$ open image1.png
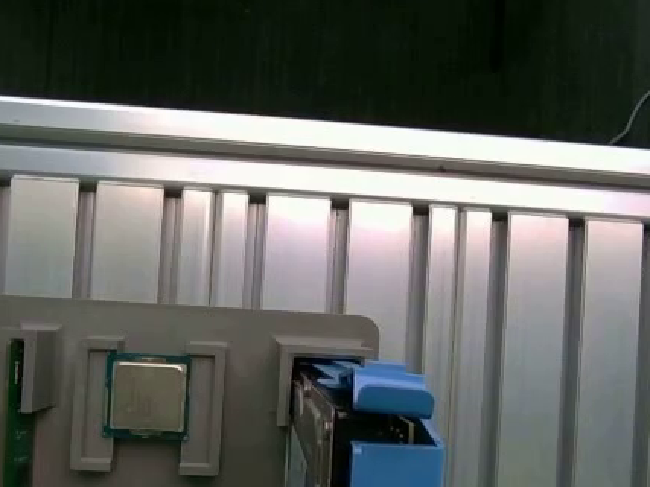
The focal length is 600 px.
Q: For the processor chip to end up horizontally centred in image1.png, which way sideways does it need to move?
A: right
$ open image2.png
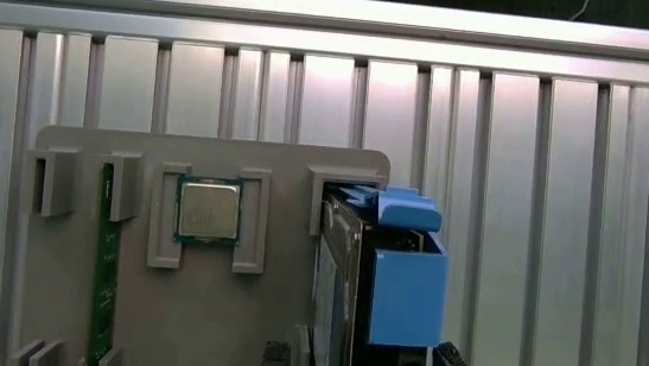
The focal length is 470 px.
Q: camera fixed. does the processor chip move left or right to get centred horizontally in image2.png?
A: right
